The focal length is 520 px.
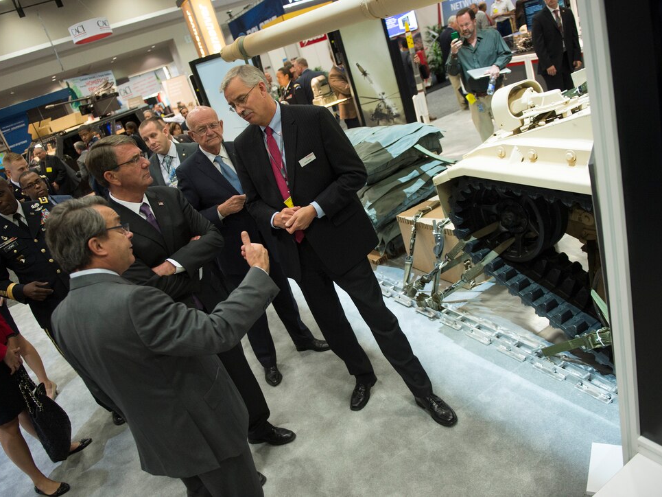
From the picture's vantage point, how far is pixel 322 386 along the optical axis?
323 centimetres

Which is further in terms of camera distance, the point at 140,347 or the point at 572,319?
the point at 572,319

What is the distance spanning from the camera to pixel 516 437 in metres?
2.34

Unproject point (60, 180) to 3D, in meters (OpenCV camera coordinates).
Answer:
(-3.07, -0.77, 5.91)

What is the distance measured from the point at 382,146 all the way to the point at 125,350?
316 cm

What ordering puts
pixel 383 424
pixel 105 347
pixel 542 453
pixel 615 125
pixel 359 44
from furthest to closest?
pixel 359 44, pixel 383 424, pixel 542 453, pixel 105 347, pixel 615 125

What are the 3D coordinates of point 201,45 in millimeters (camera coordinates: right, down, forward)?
(-1783, -2787, 7167)

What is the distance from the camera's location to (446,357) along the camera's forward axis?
303 cm

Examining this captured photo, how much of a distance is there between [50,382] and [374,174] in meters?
3.17

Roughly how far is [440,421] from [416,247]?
169cm

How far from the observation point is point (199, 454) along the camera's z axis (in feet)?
5.55

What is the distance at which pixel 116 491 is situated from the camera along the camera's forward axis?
295cm

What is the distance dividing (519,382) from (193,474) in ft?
5.57

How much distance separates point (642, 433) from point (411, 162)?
3.35 m

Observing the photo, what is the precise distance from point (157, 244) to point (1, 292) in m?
1.68

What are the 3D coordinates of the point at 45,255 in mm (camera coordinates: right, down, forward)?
(-1814, 46, 3313)

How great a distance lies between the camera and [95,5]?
604 inches

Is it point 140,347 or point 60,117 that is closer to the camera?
point 140,347

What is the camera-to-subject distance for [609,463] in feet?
5.96

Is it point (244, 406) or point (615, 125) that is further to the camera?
point (244, 406)

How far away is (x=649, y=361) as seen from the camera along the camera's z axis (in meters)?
1.13

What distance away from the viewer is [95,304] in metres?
1.48

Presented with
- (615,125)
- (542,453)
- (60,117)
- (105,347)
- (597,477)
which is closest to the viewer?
(615,125)
